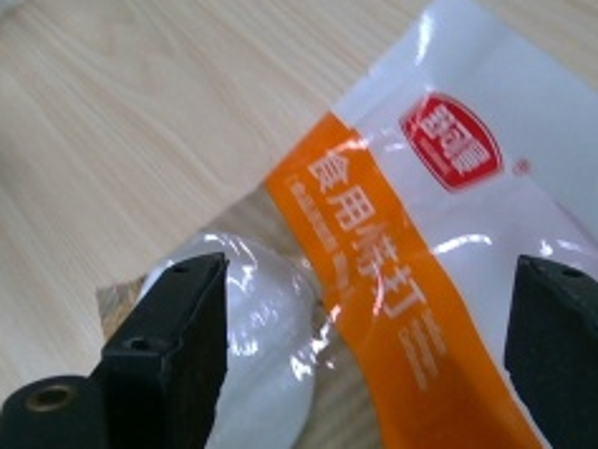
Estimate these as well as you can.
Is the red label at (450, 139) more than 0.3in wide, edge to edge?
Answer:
yes
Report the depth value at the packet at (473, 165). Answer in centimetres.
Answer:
~16cm
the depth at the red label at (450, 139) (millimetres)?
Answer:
~175mm
